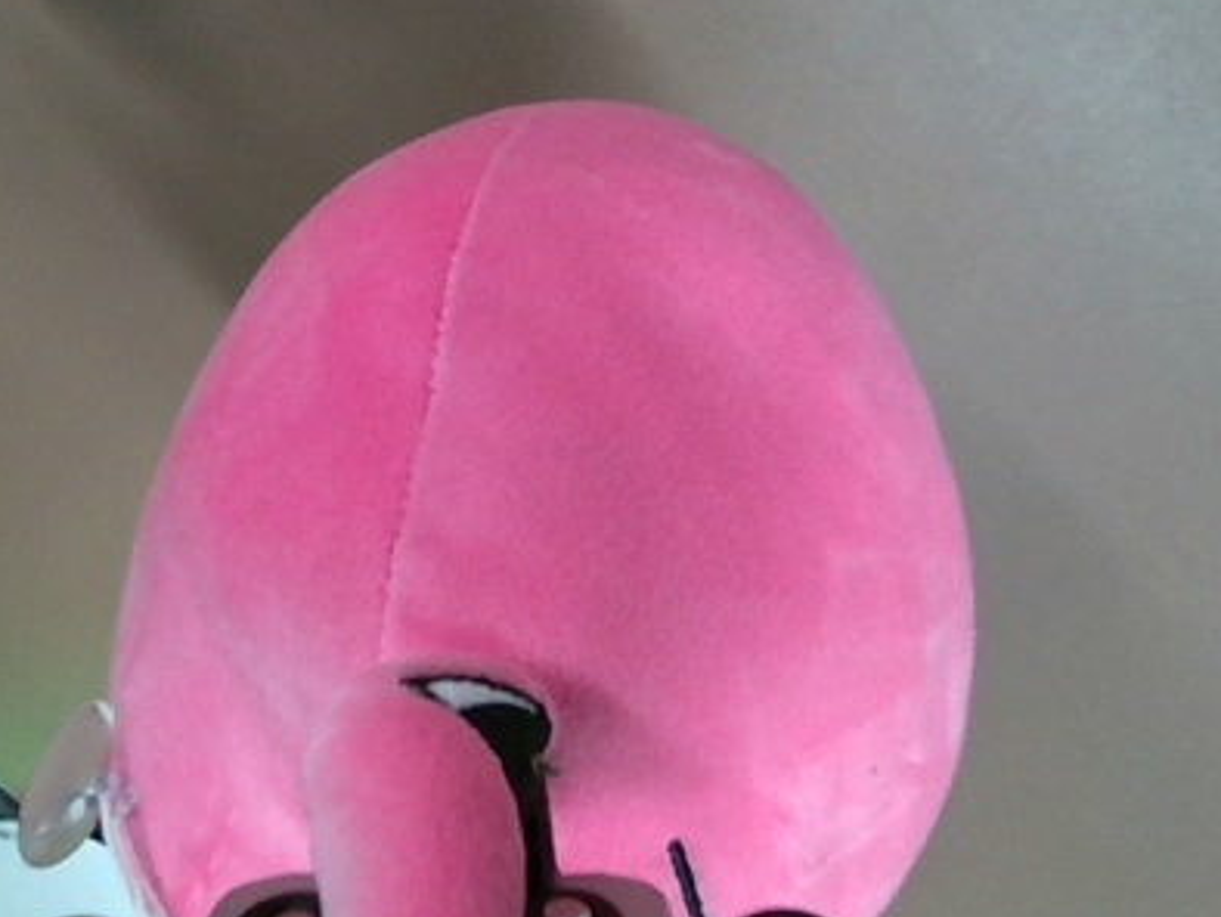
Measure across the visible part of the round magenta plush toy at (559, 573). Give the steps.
True size: about 13.9 cm
Endpoints: (122, 789), (923, 395)
Size in pixels = sqrt((923 - 122)^2 + (789 - 395)^2) = 893 px
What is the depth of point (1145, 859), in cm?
51.4
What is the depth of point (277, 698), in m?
0.156
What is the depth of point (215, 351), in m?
0.198
